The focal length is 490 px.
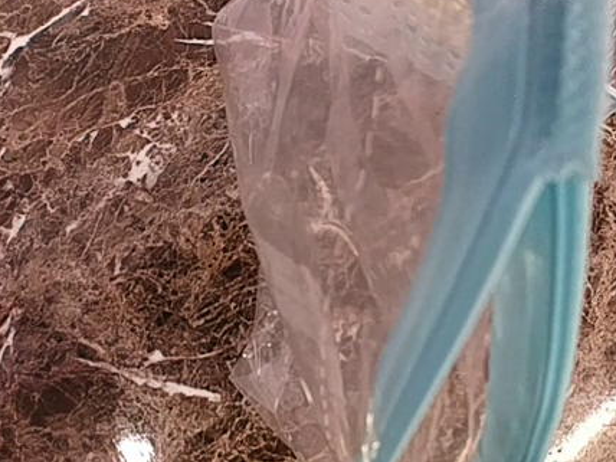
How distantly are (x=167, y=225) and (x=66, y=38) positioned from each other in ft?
0.566

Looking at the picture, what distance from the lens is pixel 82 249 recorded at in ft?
0.884

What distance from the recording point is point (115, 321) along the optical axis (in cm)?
25.8

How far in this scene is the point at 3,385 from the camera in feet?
0.802

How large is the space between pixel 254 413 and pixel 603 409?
0.206 metres

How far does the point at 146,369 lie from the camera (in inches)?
9.88

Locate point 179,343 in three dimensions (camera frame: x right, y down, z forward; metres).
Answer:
(-0.070, 0.060, 0.256)

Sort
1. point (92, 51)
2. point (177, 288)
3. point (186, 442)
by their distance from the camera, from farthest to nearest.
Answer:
point (92, 51) → point (177, 288) → point (186, 442)

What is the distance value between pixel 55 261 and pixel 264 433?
0.156m

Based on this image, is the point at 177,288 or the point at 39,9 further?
the point at 39,9

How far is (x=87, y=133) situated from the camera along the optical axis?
0.291 metres

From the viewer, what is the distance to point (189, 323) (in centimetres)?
25.9

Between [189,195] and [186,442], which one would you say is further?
[189,195]

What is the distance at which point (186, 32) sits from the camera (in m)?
0.315

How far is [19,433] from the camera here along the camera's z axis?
23.7cm

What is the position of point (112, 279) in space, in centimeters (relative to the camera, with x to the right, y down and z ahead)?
(-11.1, 2.7, 26.5)

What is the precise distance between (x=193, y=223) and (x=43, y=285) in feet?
0.324

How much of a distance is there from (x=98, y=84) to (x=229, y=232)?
0.465ft

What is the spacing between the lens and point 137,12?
0.321 meters

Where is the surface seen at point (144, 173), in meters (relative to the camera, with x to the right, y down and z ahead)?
(-0.098, -0.034, 0.284)

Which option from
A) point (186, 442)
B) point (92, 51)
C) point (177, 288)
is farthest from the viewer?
point (92, 51)

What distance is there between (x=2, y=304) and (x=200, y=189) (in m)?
0.142

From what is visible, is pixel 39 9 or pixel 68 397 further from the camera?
pixel 39 9
